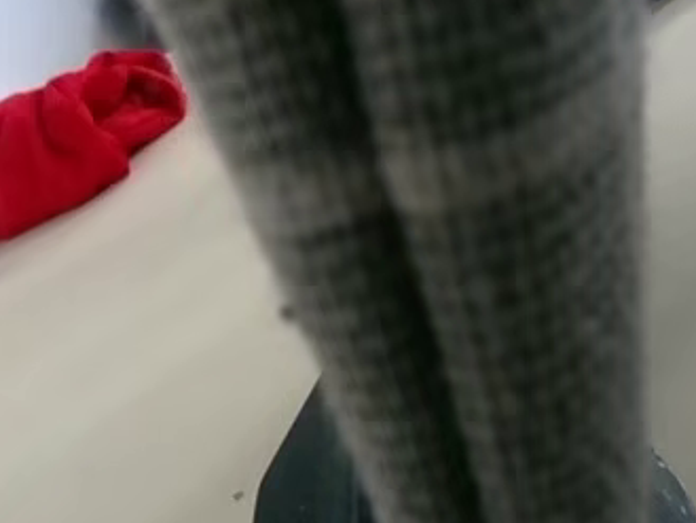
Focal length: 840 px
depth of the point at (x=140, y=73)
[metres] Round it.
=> Depth: 0.56 metres.
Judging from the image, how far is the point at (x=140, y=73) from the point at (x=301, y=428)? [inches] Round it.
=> That's roughly 21 inches.
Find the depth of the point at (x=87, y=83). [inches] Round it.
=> I'd estimate 21 inches.
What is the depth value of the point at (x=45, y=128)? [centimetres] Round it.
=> It's about 52 centimetres away.
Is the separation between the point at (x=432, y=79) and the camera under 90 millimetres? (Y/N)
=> Y.
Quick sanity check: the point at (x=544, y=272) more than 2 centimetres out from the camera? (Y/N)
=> Y.
